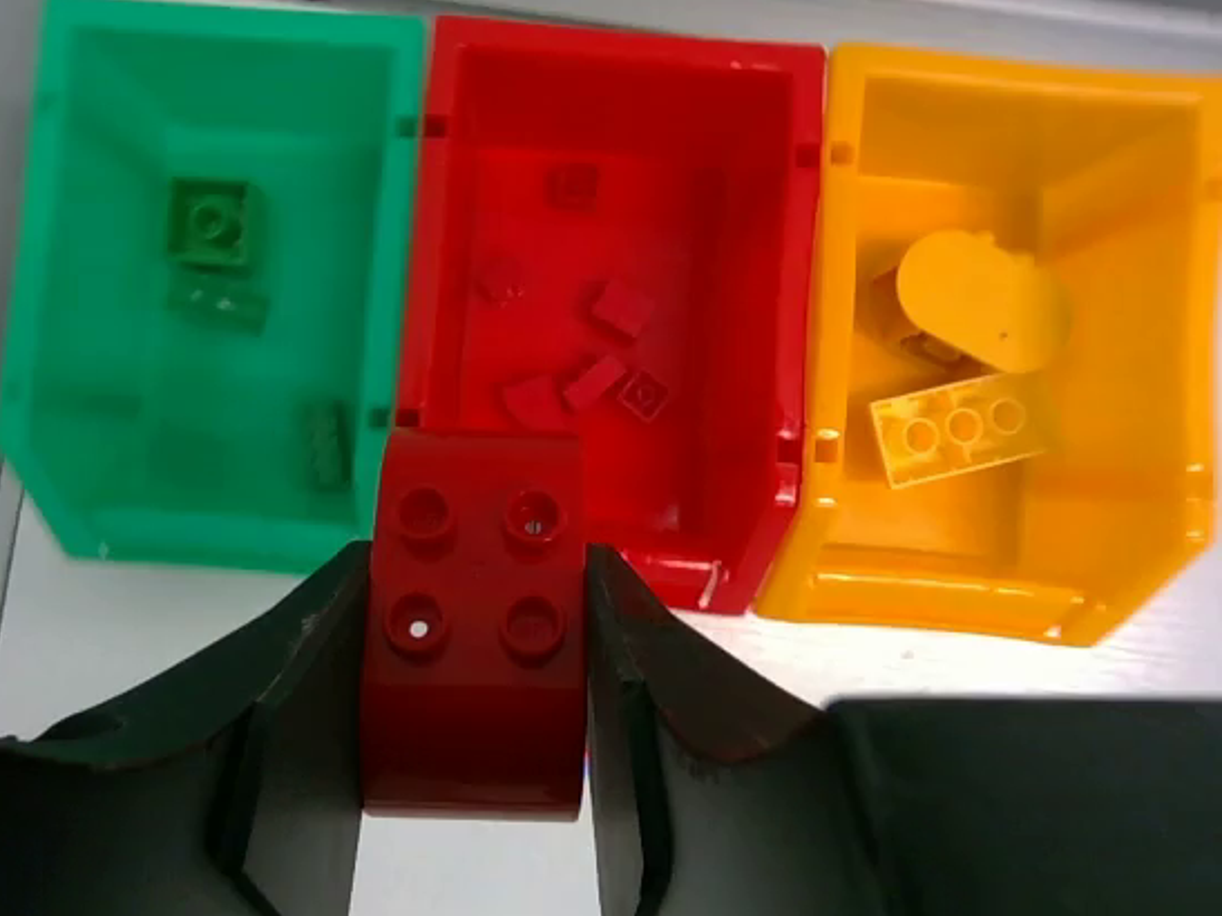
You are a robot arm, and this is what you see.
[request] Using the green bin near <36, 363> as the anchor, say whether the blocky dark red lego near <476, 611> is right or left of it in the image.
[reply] Right.
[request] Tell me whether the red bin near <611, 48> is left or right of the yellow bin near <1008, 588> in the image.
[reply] Left.
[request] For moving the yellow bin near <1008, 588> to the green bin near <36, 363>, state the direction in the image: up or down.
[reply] Up.
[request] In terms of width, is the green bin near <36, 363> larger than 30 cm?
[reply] No.
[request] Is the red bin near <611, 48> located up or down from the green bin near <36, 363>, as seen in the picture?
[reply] Up.
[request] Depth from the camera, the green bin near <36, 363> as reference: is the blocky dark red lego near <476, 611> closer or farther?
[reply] Closer.
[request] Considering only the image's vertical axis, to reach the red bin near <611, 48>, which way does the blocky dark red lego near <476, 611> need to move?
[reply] Up.
